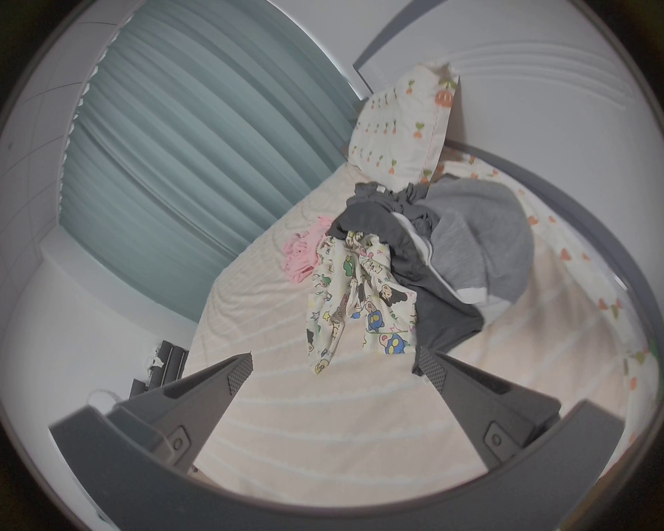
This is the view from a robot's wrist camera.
pixel [224, 199] vs pixel [249, 311] nearer ... Pixel [249, 311].
relative depth pixel [231, 190] wrt pixel [285, 288] ... 634 mm.
less depth (pixel [419, 171] vs pixel [331, 102]) ... Pixel [419, 171].
